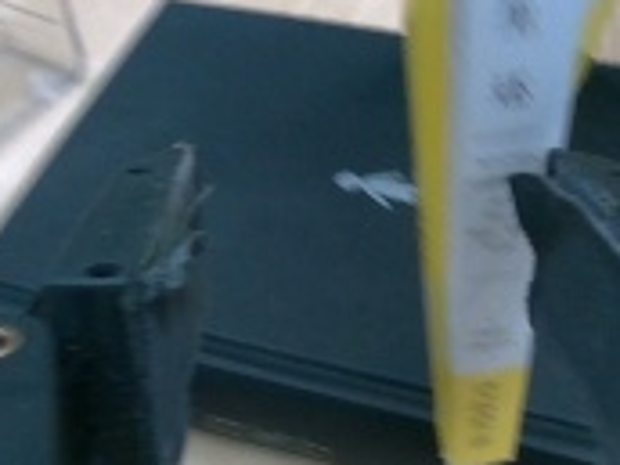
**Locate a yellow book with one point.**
(488, 160)

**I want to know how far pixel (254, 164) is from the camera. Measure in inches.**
9.2 inches

